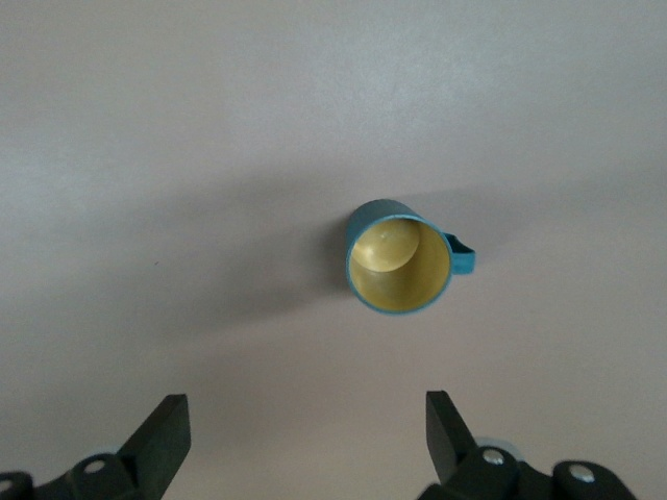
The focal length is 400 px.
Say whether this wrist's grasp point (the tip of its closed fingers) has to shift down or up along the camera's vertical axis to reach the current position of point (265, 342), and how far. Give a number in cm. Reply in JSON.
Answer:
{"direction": "down", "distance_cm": 3.7}

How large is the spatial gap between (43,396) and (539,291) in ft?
1.803

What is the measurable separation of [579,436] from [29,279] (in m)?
0.632

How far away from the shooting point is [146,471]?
0.116 meters

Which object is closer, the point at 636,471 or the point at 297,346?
the point at 297,346

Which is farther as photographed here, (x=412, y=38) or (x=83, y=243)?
(x=83, y=243)

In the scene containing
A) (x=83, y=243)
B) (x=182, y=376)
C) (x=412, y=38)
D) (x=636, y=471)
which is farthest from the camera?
(x=636, y=471)

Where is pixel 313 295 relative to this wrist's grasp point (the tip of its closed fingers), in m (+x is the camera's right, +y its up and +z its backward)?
(-0.013, 0.015, -0.252)

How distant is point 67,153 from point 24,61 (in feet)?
0.266

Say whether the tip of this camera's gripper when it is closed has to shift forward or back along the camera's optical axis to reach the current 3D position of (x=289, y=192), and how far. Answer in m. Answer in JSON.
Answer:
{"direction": "forward", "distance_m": 0.223}

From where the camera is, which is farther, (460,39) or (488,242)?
(488,242)

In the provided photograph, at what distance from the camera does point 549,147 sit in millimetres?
379

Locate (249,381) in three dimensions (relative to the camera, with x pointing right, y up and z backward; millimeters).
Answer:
(-95, -143, -442)

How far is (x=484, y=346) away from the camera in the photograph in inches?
17.17

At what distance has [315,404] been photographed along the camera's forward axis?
1.482ft

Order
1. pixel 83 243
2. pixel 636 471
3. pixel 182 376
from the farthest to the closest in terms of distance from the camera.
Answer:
pixel 636 471 → pixel 182 376 → pixel 83 243

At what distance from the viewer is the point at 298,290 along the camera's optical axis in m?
0.414

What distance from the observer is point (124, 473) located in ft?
0.340

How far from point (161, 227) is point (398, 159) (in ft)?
0.785

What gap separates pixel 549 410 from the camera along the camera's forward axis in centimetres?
46.0

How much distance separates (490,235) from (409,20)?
0.700 feet

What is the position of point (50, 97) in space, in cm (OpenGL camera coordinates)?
(-25.7, 13.9, -35.9)

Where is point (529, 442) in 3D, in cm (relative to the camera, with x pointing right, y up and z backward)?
(22.9, -22.5, -47.2)

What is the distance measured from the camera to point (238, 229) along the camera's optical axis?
395mm

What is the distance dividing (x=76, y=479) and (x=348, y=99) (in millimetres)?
338

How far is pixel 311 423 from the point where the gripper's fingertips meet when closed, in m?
0.325

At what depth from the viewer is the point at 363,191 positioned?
0.388m
